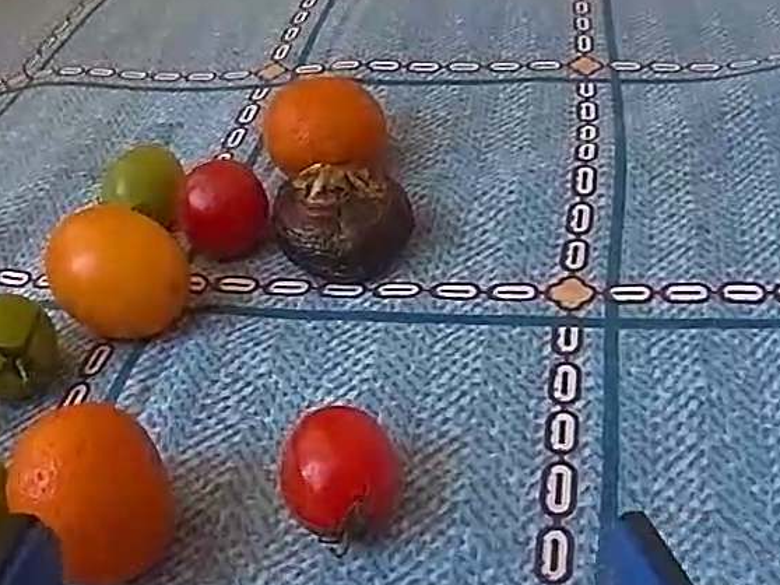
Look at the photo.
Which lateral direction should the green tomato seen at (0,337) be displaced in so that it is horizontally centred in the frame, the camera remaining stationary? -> right
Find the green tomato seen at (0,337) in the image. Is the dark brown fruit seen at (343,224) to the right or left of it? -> right
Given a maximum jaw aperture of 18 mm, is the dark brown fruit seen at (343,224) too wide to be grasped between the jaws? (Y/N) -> Y
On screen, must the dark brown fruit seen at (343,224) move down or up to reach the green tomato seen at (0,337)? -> down
